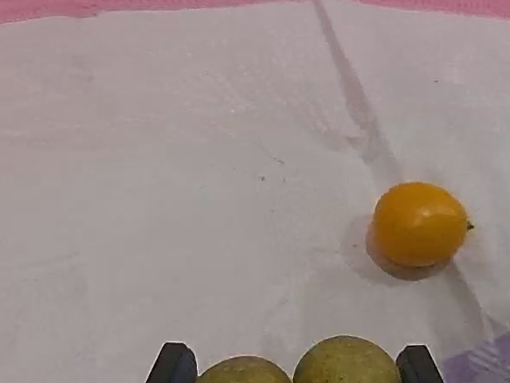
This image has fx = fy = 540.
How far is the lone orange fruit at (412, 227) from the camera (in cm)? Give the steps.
Real size ~ 4.1 cm
Opposite edges: (379, 198), (450, 260)
Size in the image = sqrt((450 - 379)**2 + (260 - 198)**2) = 94 px
Depth = focal length * real size / size in the image = 540 * 4.1 / 94 = 23.6 cm
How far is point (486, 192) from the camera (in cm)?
26.7
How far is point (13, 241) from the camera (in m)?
0.214
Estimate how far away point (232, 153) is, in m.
0.257
